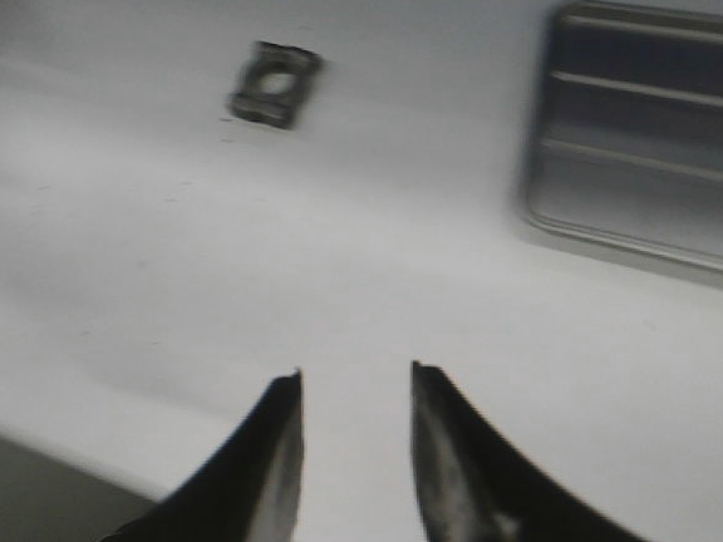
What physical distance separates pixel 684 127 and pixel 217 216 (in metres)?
0.259

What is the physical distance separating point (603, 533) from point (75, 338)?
0.327 metres

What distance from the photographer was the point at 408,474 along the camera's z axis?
292mm

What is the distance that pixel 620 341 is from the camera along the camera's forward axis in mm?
301

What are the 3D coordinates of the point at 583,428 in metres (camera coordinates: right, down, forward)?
(0.101, 0.072, 0.290)

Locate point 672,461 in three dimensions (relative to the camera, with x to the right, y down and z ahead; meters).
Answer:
(0.136, 0.083, 0.281)

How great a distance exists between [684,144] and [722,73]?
0.167 ft

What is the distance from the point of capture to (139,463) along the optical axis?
1.015ft

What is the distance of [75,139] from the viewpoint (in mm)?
388

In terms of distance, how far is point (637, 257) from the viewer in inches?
12.39

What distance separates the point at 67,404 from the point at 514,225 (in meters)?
0.253

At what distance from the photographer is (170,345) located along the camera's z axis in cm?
32.9

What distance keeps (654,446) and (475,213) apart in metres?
0.138

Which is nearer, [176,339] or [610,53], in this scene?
[176,339]

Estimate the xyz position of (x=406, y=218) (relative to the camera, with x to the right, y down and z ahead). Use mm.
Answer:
(24, -29, 339)

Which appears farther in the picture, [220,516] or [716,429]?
[716,429]

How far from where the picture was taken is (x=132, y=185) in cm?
37.0

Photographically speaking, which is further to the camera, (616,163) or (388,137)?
(388,137)

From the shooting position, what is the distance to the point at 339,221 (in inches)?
13.51

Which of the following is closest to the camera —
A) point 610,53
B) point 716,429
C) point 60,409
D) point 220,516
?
point 220,516

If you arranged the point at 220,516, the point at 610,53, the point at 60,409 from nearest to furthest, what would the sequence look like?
the point at 220,516, the point at 60,409, the point at 610,53

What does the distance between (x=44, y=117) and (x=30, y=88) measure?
2.9 cm

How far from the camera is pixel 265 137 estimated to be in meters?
0.369
